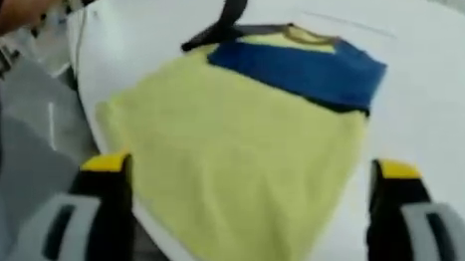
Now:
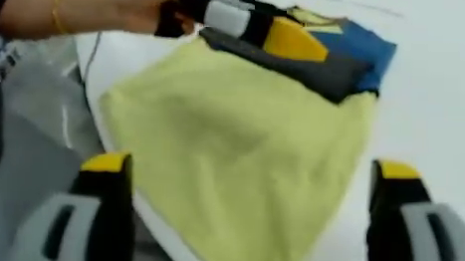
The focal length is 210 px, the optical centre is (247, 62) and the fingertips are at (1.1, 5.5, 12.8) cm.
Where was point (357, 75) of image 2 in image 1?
[348, 94]
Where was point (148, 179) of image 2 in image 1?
[146, 188]
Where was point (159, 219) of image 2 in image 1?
[159, 226]
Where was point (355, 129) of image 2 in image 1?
[347, 145]
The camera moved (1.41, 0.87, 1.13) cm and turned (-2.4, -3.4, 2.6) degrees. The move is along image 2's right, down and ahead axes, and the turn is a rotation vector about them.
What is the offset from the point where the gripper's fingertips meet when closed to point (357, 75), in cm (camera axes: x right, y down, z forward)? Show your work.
Same point in image 1: (348, 94)
Lens distortion: too large to triangulate
Depth by eye: about 25.2 cm
Right of the camera: about 14.7 cm
Down from the camera: about 1.6 cm
Offset = (right, down, depth) - fingertips = (14.7, 1.6, 25.2) - (1.1, 5.5, 12.8) = (13.6, -3.9, 12.4) cm
Between the fingers? no
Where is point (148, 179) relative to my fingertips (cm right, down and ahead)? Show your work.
Same point in image 1: (146, 188)
Lens distortion: large, but it has little effect on this depth
With the camera's turn undone = (146, 188) rotated by (2.4, 3.4, -2.6) degrees = (168, 177)
Shift in x = 168 - 148 = 20 px
Pixels from centre = 168 - 247 = -79 px
Depth = (focal length * move right - pixels from centre * move ahead) / shift = (210 * 1.41 - (-79) * 1.13) / 20 = (296.1 - (-89.27)) / 20 = 385.37 / 20 = 19.3 cm
Right of the camera: about -11.2 cm
Down from the camera: about 13.3 cm
Offset = (right, down, depth) - fingertips = (-11.2, 13.3, 19.3) - (1.1, 5.5, 12.8) = (-12.3, 7.8, 6.5) cm
Between the fingers? no
